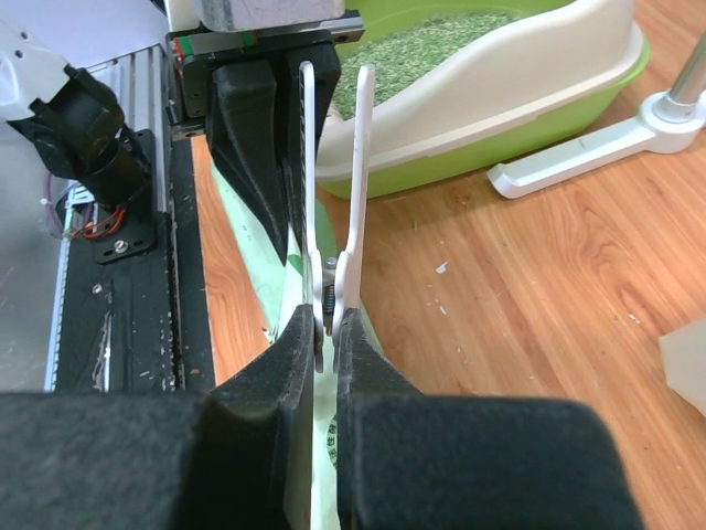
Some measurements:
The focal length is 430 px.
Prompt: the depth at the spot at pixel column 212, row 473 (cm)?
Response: About 3.7 cm.

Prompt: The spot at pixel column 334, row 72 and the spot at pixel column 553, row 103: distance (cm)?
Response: ~26.3 cm

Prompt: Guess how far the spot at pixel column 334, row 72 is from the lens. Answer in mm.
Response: Close to 172 mm.

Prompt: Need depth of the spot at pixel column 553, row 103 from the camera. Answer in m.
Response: It's 0.358 m away.

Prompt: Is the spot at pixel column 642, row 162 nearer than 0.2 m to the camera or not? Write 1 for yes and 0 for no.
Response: 0

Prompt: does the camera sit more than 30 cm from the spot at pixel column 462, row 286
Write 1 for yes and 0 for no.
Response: 1

